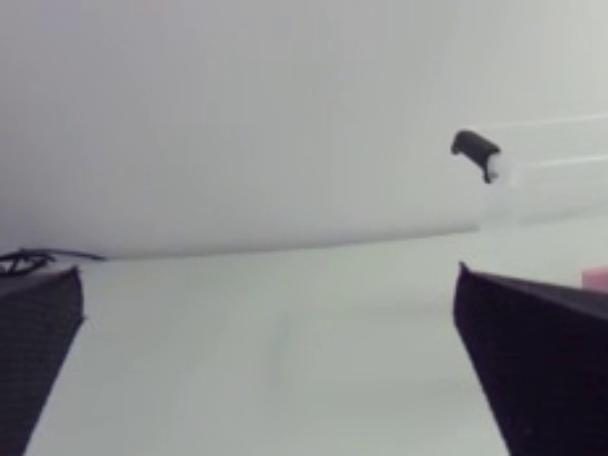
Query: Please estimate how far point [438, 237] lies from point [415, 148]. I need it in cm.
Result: Estimated: 12.6 centimetres.
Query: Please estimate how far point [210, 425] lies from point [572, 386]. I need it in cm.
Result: Estimated: 39.5 centimetres.
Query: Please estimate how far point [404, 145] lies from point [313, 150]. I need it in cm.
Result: Estimated: 12.4 centimetres.
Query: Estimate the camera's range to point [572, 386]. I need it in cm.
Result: Somewhere near 7.3 centimetres.
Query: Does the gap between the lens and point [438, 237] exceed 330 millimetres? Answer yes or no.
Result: yes
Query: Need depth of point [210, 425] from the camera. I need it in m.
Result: That's 0.431 metres.
